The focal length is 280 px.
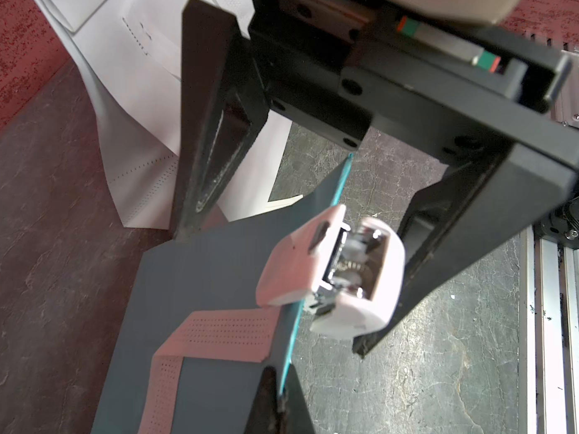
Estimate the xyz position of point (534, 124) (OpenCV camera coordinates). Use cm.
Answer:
(6.5, -2.3, 7.8)

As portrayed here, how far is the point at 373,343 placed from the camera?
0.102m

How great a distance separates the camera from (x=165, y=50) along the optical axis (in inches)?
8.13

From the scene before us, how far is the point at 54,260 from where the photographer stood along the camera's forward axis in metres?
0.315

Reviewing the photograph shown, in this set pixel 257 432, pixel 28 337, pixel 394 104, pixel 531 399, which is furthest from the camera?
pixel 531 399

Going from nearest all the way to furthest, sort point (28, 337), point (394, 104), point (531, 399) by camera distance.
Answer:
point (394, 104) → point (28, 337) → point (531, 399)

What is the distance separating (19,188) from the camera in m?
0.346

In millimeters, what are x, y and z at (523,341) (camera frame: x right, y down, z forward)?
(266, 132, 327)

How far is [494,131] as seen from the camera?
7.9 centimetres

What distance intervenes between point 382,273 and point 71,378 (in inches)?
13.55

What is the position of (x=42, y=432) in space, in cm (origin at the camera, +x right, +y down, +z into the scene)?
(-23.2, 19.0, 25.1)

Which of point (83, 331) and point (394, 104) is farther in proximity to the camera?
point (83, 331)

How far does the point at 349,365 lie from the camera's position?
0.300 metres

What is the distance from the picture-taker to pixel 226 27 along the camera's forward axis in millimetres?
94

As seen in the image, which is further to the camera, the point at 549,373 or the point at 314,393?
the point at 549,373

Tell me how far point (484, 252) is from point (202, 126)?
100mm

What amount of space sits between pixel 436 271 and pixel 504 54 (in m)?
0.062

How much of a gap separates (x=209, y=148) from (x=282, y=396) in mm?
83

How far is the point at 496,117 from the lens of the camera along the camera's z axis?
7.9 cm

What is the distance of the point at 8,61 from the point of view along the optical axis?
1.241 ft

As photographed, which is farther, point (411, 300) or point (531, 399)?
point (531, 399)

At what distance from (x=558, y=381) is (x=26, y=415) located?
0.546 m

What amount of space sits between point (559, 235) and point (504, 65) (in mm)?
418
